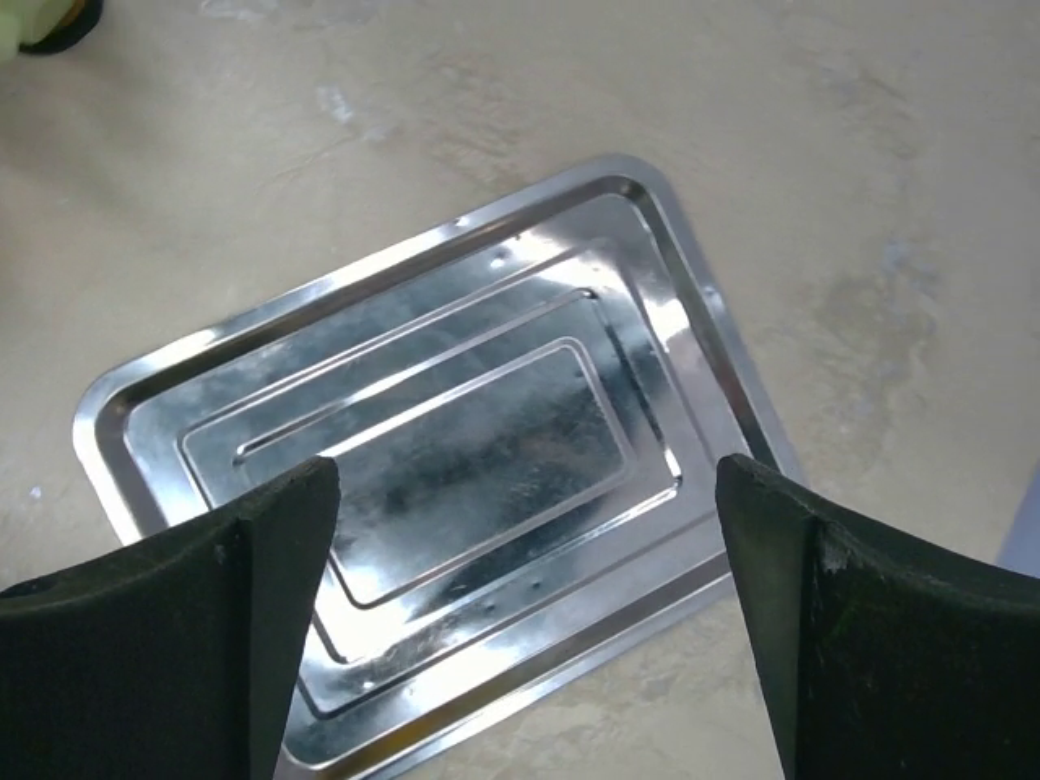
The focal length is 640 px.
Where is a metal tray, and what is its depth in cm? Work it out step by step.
Location: (525, 382)
Opposite edges: (349, 266), (545, 693)
Size in the image = sqrt((545 - 349)^2 + (693 - 266)^2) = 470 px
Real size: about 26.2 cm
Depth = focal length * real size / size in the image = 640 * 26.2 / 470 = 35.7 cm
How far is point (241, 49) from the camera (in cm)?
34.6
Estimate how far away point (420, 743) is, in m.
0.348
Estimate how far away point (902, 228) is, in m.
0.401
